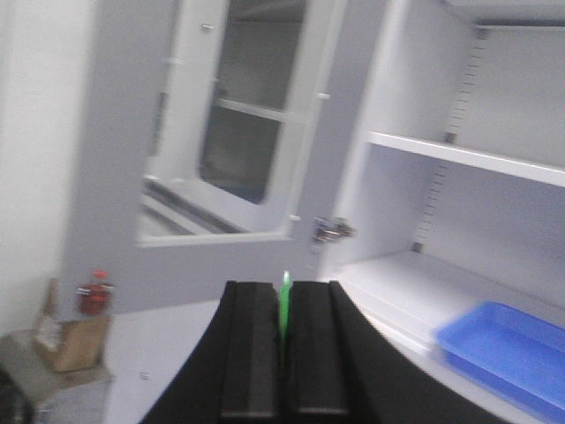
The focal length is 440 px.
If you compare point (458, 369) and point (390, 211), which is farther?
point (390, 211)

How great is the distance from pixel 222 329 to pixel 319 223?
622mm

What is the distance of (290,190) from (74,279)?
0.324m

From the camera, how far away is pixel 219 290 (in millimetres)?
615

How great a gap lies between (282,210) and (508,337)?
1.330 feet

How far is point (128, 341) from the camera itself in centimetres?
122.8

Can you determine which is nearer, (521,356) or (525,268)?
(521,356)

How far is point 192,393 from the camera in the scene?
73 mm

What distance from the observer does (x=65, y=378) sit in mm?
1201

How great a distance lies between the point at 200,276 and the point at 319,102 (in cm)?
30.1

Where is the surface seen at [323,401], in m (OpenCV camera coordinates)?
(0.007, 0.034, 0.074)

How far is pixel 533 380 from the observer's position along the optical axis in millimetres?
580

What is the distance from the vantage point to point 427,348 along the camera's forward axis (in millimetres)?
623

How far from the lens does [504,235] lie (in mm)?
925

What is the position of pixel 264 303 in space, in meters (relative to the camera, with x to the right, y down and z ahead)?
(-0.004, 0.025, 0.103)

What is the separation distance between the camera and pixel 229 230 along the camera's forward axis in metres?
0.605

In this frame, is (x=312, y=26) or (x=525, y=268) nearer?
(x=312, y=26)

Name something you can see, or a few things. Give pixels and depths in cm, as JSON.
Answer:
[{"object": "green spoon", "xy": [284, 305], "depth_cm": 10.2}]
